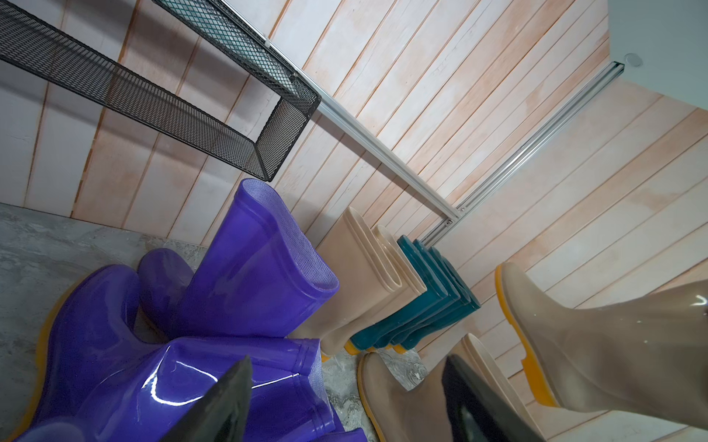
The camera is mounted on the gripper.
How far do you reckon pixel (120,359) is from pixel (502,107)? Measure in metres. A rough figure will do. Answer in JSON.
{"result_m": 0.87}
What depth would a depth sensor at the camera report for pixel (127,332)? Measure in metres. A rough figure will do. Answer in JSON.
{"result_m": 0.26}
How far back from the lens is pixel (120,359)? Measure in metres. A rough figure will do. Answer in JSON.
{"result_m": 0.23}
